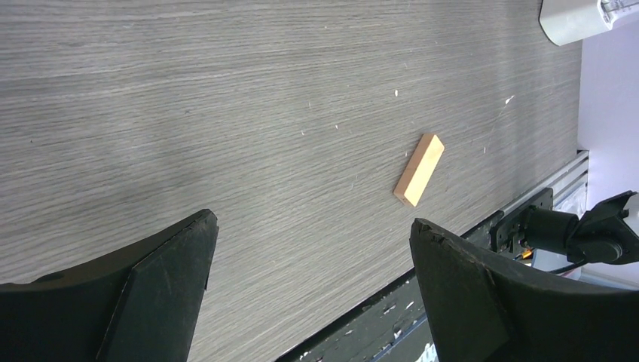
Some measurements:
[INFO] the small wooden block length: 77 millimeters
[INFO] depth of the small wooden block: 325 millimeters
